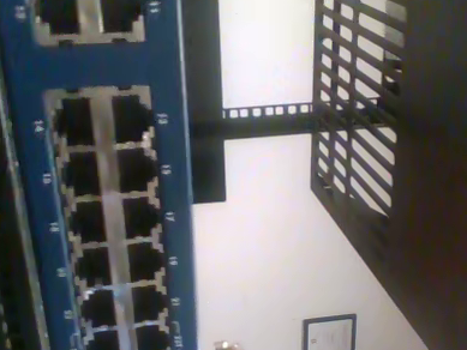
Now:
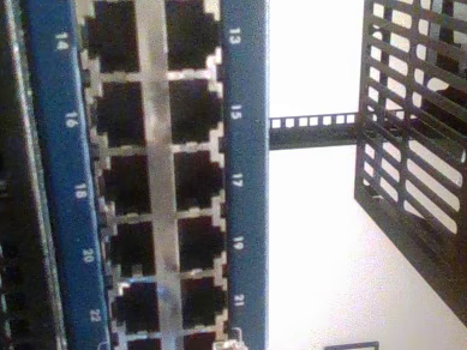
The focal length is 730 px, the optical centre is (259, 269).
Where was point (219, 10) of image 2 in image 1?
[150, 102]
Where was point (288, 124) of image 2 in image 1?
[255, 113]
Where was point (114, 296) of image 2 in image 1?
[82, 300]
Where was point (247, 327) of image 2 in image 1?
[183, 321]
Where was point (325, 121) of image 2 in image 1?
[290, 111]
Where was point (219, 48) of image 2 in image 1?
[151, 127]
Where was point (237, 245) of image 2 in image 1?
[172, 262]
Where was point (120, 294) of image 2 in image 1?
[86, 298]
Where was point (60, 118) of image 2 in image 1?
[39, 177]
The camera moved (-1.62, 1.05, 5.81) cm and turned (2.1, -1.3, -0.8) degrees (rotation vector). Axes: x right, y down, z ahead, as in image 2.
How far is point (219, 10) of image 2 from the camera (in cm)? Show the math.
Same point in image 1: (150, 102)
Lens distortion: small
Without the rotation = (150, 102) rotated by (-2.1, 1.3, 0.8) degrees = (170, 129)
Shift in y = 129 - 10 = 119 px
Pixels from centre = 129 - 269 = -140 px
Depth = (focal length * move down - pixels from centre * move ahead) / shift = (730 * 1.05 - (-140) * 5.81) / 119 = (766.5 - (-813.4)) / 119 = 1579.9 / 119 = 13.3 cm
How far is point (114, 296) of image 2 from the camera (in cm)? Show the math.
Same point in image 1: (82, 300)
Lens distortion: small
Without the rotation = (82, 300) rotated by (-2.1, 1.3, 0.8) degrees = (98, 324)
Shift in y = 324 - 296 = 28 px
Pixels from centre = 324 - 269 = 55 px
Depth = (focal length * move down - pixels from centre * move ahead) / shift = (730 * 1.05 - 55 * 5.81) / 28 = (766.5 - 319.55) / 28 = 446.95 / 28 = 16.0 cm
